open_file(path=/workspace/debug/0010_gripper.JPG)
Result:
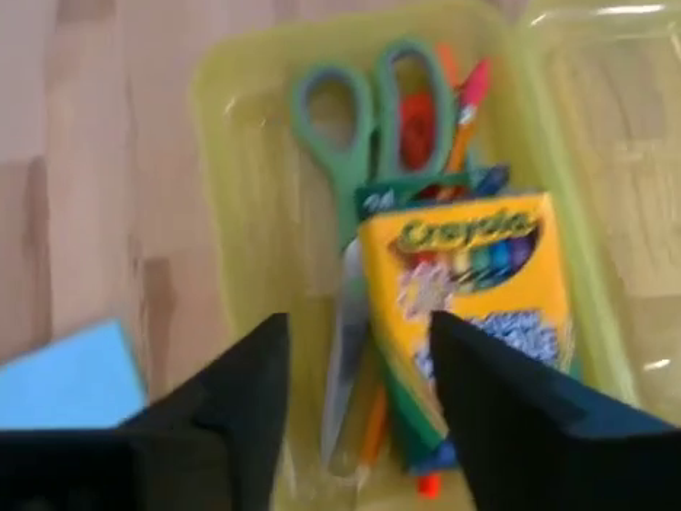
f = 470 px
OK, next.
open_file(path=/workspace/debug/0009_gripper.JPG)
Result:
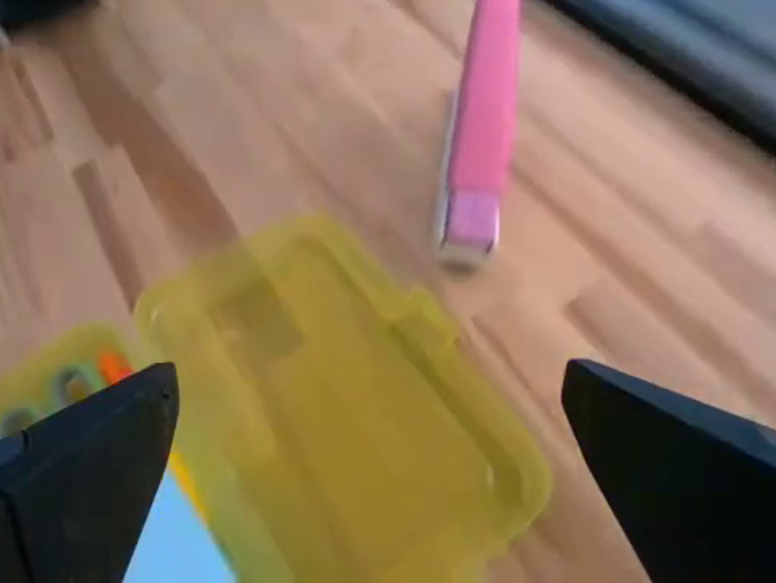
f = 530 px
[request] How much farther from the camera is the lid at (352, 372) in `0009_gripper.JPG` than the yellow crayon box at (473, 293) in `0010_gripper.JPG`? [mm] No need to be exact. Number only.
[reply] 122
